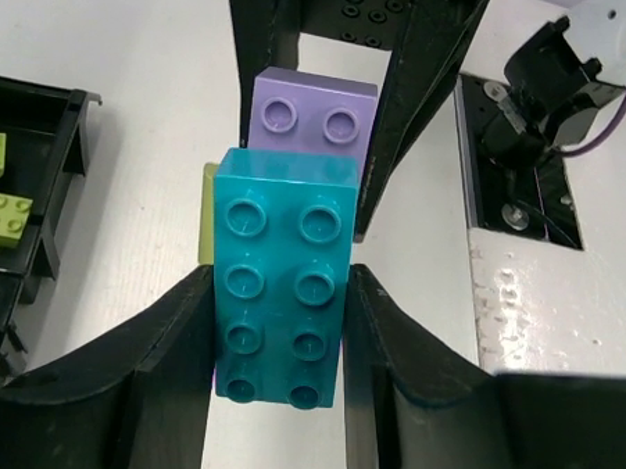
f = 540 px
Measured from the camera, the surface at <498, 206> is 20.7 inches away.
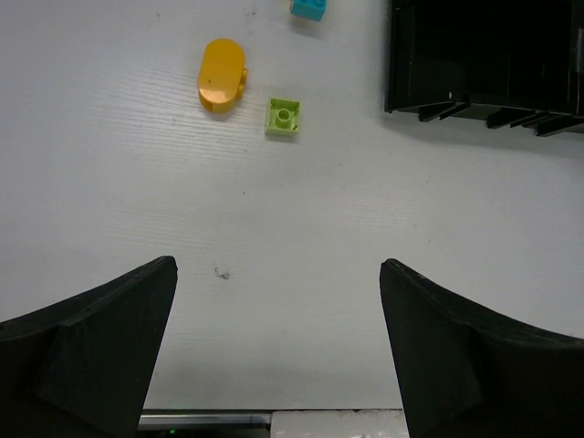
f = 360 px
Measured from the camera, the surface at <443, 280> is 16.1 inches away.
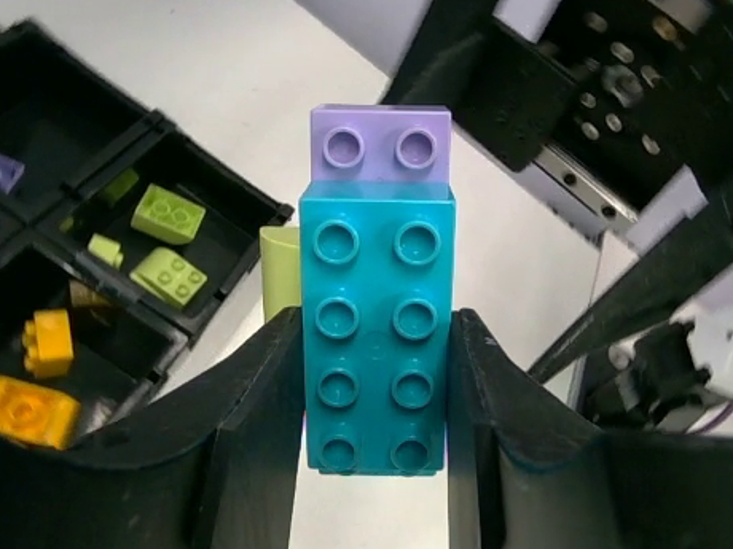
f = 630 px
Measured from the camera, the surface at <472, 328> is 5.0 inches away.
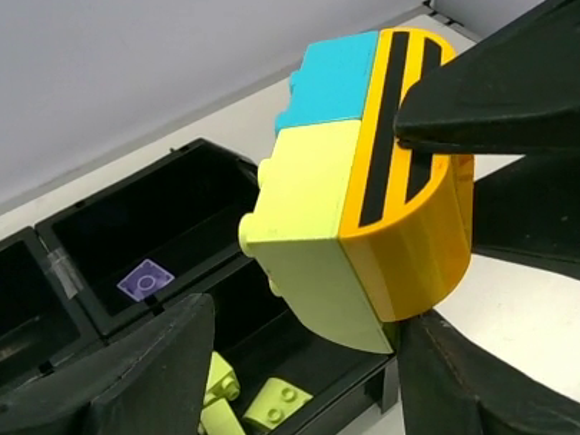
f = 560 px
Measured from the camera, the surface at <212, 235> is 19.0 inches away.
